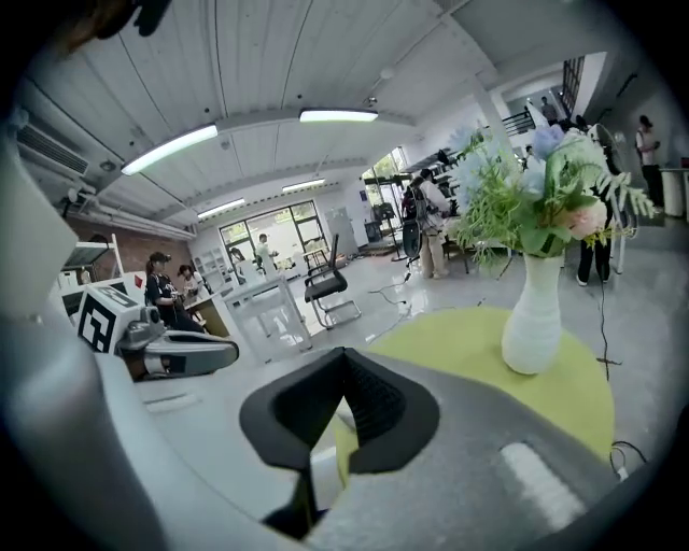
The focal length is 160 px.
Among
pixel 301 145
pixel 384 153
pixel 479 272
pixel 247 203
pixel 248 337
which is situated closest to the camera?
pixel 248 337

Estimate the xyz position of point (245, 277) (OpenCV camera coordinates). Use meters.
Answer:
(-1.071, 0.072, 1.602)

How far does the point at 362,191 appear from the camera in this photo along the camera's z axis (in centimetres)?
484.3

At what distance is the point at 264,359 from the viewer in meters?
1.476

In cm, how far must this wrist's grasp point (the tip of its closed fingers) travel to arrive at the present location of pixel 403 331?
34.8

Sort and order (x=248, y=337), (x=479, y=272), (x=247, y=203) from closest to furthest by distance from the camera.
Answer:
1. (x=248, y=337)
2. (x=479, y=272)
3. (x=247, y=203)

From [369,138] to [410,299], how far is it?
3.419m

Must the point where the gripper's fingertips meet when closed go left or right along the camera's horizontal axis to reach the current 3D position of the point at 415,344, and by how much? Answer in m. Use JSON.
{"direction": "right", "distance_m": 0.169}

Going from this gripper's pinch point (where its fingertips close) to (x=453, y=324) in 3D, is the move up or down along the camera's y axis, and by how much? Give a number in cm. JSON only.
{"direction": "down", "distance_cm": 8.0}

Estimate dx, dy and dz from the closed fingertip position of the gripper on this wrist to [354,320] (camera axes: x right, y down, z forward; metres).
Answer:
(0.117, 0.505, 1.669)

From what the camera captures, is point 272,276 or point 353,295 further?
point 353,295

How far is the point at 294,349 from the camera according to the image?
61.45 inches

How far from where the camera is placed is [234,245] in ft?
13.665

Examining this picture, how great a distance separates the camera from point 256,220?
4.217 m

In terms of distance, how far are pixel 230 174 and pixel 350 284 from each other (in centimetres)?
323.0

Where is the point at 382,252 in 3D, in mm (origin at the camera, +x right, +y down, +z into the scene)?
(1041, -502, 4394)

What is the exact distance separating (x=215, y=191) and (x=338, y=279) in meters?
3.416

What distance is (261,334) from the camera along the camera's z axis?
209.1 centimetres

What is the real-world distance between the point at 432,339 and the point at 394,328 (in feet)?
3.776

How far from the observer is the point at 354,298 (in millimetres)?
2321

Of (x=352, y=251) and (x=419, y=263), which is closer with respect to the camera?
(x=419, y=263)

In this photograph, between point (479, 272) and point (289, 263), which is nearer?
point (479, 272)

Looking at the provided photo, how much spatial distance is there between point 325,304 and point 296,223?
2.987 meters

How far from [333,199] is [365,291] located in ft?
10.956

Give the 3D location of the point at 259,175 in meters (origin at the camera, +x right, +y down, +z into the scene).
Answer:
(-1.882, -2.098, 3.066)

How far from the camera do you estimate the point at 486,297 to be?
1.260 metres

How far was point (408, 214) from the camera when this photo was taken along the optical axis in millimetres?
1907
